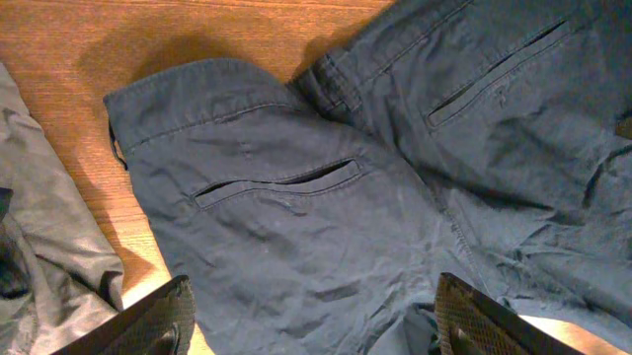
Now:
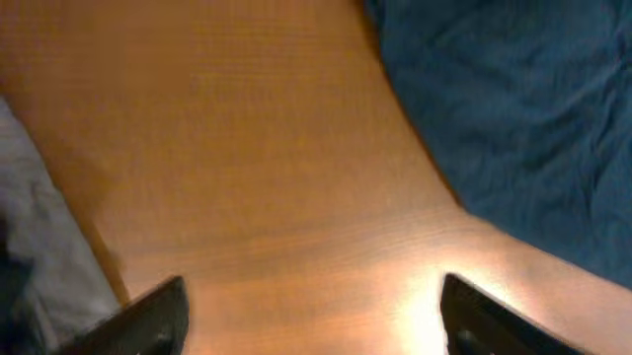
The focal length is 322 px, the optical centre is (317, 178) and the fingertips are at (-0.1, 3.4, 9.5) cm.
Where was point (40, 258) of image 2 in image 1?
[20, 189]
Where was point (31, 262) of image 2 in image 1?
[8, 189]
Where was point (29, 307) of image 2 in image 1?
[11, 236]
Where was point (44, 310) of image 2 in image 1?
[28, 243]
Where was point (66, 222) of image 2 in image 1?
[45, 151]
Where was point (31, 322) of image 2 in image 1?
[14, 255]
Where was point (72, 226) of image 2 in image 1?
[53, 158]
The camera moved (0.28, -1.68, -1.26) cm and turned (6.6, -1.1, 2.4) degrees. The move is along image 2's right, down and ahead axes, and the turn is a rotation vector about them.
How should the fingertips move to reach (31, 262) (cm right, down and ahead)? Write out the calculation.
Match in image 1: (8, 189)
Lens distortion: small, but the point shifts too little to triangulate reliably
Estimated depth ≈ 21.1 cm
Right of the camera ≈ -19.1 cm
Down from the camera ≈ 5.6 cm
Offset = (right, down, depth) - fingertips = (-19.1, 5.6, 21.1) - (-0.1, 3.4, 9.5) = (-19.0, 2.2, 11.6) cm
Between the fingers? no
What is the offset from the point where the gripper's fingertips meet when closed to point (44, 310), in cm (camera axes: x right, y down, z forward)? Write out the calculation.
Match in image 1: (28, 243)
Lens distortion: small, but the point shifts too little to triangulate reliably
Estimated depth ≈ 24.2 cm
Right of the camera ≈ -20.8 cm
Down from the camera ≈ 10.1 cm
Offset = (right, down, depth) - fingertips = (-20.8, 10.1, 24.2) - (-0.1, 3.4, 9.5) = (-20.7, 6.7, 14.7) cm
Between the fingers? no
